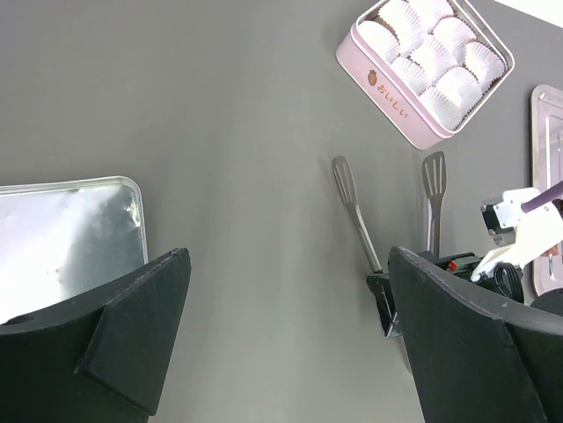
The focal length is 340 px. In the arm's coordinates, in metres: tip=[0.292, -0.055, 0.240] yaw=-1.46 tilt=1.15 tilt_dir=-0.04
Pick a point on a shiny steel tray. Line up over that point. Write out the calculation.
Shiny steel tray: pixel (73, 235)
Spot straight below the gripper: (226, 282)
Error right in the picture ≈ -0.148 m
Error up in the picture ≈ 0.042 m
Picture right, in the arm's axes = (cos(yaw), sin(yaw)) = (cos(-1.46), sin(-1.46)) = (0.111, -0.994)
Picture up, in the arm's axes = (-sin(yaw), cos(yaw)) = (0.994, 0.111)
Move = error right × picture right + error up × picture up = -0.148 × (0.111, -0.994) + 0.042 × (0.994, 0.111) = (0.025, 0.152) m
New position = tip + move = (0.292, -0.055) + (0.025, 0.152) = (0.317, 0.097) m
Length of the move = √(0.025² + 0.152²) = 0.154 m
Lined up before the move (within 0.02 m)? 0.154 ≥ 0.02, so no
